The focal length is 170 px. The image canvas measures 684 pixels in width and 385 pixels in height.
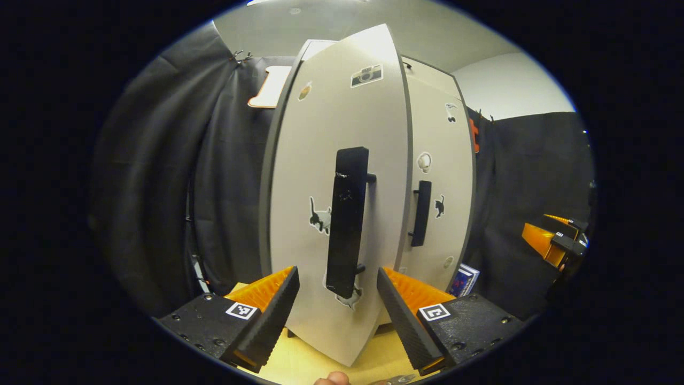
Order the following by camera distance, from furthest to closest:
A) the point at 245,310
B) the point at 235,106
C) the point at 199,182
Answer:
the point at 235,106
the point at 199,182
the point at 245,310

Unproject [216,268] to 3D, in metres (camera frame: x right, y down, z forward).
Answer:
(-0.571, 0.377, 0.555)

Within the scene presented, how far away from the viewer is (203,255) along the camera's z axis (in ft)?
1.702

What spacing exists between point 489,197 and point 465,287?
511 millimetres

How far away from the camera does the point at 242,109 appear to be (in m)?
0.598

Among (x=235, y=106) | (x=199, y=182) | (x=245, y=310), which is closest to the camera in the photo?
(x=245, y=310)

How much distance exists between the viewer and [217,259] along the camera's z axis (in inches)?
22.20

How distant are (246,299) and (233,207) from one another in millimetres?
677

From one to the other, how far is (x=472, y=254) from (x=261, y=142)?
1.157 meters

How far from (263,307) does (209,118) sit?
81.5cm

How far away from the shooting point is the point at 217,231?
1.880 ft

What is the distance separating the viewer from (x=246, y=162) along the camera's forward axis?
627mm

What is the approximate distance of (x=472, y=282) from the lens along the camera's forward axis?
1.186ft

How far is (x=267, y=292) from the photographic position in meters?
0.091

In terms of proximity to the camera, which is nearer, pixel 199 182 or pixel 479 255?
pixel 199 182

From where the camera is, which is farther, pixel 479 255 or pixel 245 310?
pixel 479 255

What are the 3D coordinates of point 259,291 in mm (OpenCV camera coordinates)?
(-56, 74, 89)

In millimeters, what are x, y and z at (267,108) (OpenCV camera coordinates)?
(-331, -435, 616)

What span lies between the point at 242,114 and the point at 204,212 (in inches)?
20.22

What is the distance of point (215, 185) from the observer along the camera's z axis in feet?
1.870

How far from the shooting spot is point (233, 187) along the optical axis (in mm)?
618

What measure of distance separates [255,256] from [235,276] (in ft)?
0.649
